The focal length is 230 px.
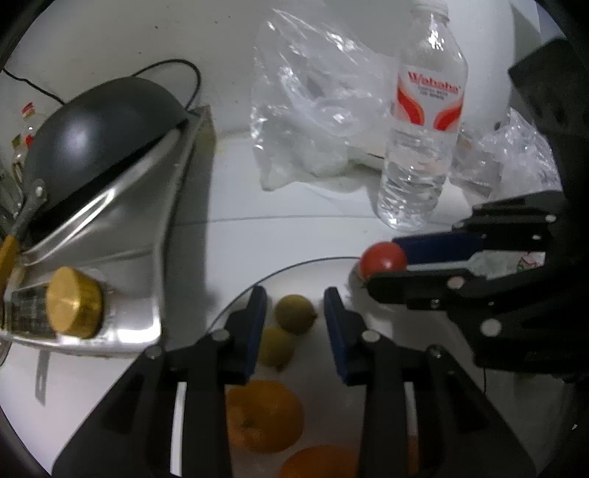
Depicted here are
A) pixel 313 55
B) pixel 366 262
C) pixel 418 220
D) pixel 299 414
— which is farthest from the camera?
pixel 418 220

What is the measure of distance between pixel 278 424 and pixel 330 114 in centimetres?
22.5

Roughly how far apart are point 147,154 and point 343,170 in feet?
0.74

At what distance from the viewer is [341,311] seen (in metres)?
0.10

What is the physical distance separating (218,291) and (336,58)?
0.720 feet

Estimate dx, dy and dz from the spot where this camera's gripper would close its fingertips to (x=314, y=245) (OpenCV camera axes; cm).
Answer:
(2.0, -2.7, 7.3)

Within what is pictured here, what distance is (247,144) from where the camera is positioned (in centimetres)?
38.1

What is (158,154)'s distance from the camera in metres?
0.18

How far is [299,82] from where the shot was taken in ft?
0.59

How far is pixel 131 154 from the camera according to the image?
0.18m

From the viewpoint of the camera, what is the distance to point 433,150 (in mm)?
143

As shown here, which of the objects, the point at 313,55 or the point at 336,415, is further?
the point at 313,55

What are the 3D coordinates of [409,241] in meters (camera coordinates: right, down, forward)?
(0.069, 0.002, 0.121)

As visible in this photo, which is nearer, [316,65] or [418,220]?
[316,65]

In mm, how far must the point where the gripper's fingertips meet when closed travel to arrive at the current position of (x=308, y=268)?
26

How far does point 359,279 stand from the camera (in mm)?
148

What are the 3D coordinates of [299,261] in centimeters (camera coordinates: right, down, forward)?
(0.6, 2.0, 19.2)

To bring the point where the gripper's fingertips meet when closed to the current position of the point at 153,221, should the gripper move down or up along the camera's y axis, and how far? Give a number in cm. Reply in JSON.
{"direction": "up", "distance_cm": 4.5}

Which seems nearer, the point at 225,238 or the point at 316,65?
the point at 316,65

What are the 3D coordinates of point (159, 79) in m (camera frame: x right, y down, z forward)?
(-0.263, -0.310, 0.301)

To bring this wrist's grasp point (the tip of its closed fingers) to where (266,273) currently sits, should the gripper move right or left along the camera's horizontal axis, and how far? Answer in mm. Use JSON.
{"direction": "left", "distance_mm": 22}

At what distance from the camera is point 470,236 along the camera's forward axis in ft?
0.31

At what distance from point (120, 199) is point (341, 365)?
0.19m

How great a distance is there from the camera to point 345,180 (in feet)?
0.89

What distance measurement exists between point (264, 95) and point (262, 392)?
245mm

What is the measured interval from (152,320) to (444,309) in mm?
133

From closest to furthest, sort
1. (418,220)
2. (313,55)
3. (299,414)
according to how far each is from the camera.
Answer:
(299,414) → (313,55) → (418,220)
